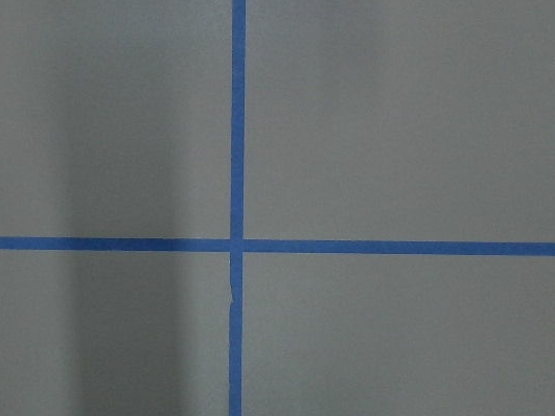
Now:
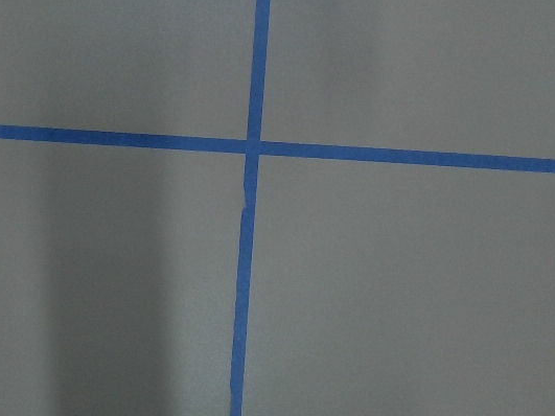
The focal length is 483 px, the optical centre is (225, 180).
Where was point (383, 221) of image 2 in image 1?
[368, 310]
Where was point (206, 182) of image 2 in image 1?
[195, 280]
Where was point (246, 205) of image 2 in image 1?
[234, 301]
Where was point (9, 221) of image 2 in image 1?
[13, 325]
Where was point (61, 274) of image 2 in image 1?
[63, 373]
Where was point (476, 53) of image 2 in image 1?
[450, 143]
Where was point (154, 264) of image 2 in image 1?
[150, 361]
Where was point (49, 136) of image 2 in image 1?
[45, 244]
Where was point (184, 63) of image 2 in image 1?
[167, 169]
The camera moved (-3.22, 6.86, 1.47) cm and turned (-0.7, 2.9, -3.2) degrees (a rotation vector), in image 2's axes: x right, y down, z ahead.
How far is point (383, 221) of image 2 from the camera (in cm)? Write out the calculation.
Same point in image 1: (368, 310)
Lens distortion: small
Without the rotation = (368, 310) rotated by (0.7, -2.9, 3.2) degrees = (334, 309)
Parallax in y = 309 - 221 = 88 px
Pixels from centre = 309 - 180 = 129 px
Depth = (focal length * move down - pixels from centre * move ahead) / parallax = (483 * 6.86 - 129 * 1.47) / 88 = (3313.38 - 189.63) / 88 = 3123.75 / 88 = 35.5 cm
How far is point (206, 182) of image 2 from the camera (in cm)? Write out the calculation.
Same point in image 1: (195, 280)
Lens distortion: small
Without the rotation = (195, 280) rotated by (0.7, -2.9, 3.2) degrees = (165, 272)
Parallax in y = 272 - 182 = 90 px
Pixels from centre = 272 - 180 = 92 px
Depth = (focal length * move down - pixels from centre * move ahead) / parallax = (483 * 6.86 - 92 * 1.47) / 90 = (3313.38 - 135.24) / 90 = 3178.14 / 90 = 35.3 cm
